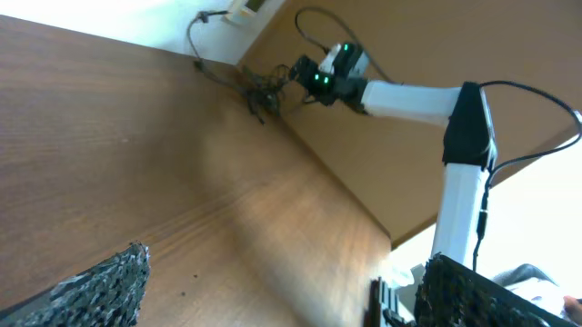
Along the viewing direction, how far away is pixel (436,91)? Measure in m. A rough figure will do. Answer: 0.52 meters
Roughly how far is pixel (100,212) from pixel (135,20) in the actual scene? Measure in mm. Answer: 448 millimeters
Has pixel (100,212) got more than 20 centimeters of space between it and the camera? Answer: yes
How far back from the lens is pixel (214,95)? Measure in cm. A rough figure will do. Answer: 74 centimeters
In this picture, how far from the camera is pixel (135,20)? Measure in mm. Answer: 588 millimeters
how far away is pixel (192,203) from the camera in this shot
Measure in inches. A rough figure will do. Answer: 17 inches
